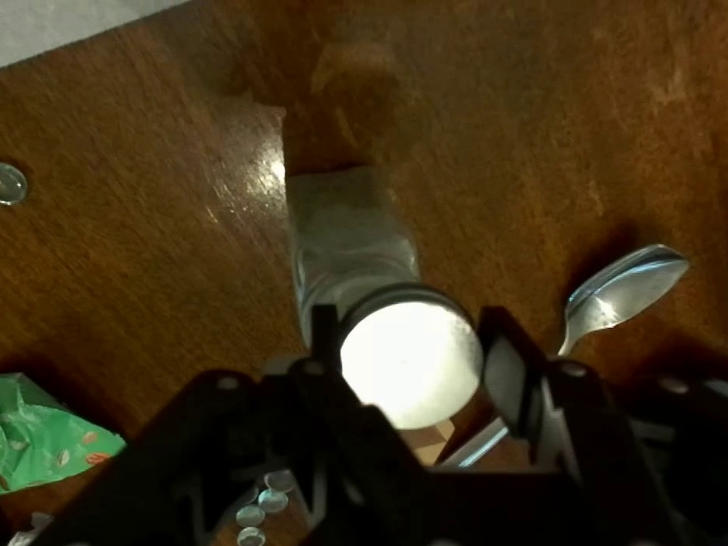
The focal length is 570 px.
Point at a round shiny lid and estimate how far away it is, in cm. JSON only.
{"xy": [410, 349], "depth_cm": 15.4}
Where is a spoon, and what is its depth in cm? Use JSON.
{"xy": [627, 287], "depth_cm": 27.6}
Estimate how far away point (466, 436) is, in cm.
34.0
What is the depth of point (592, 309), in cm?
28.5
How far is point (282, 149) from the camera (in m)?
0.25
